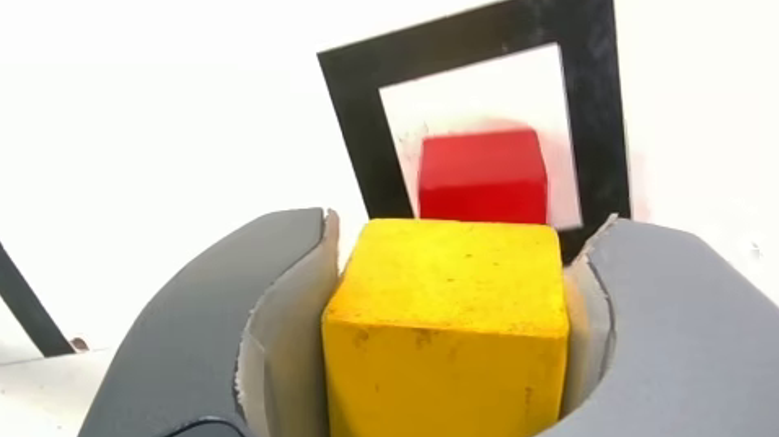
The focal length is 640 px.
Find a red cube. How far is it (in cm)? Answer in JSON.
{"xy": [484, 176], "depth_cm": 19.9}
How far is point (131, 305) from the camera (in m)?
0.301
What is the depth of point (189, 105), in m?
0.240
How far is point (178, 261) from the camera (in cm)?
28.2
